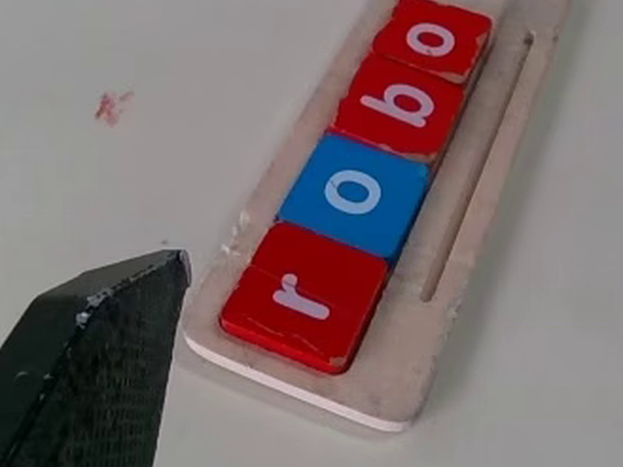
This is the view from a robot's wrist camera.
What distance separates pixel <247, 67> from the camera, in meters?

0.226 metres

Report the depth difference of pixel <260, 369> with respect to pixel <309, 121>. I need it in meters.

-0.040 metres

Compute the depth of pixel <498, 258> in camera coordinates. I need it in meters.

0.193 metres

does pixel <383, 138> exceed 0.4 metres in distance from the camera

no

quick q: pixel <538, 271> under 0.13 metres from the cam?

no

